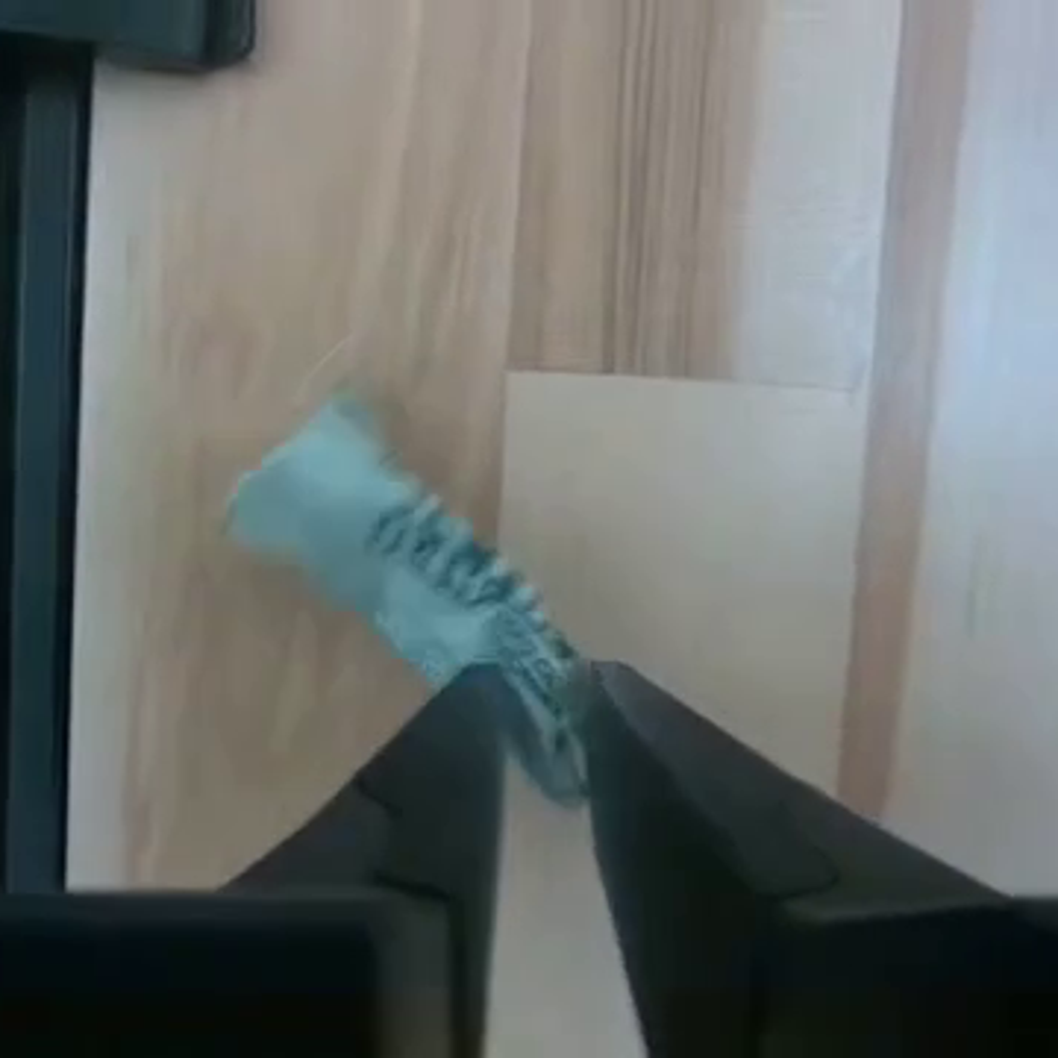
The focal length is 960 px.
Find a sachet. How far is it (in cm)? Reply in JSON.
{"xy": [395, 553], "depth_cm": 11.4}
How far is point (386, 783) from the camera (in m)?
0.074
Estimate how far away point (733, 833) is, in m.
0.067
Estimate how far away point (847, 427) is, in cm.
11.4
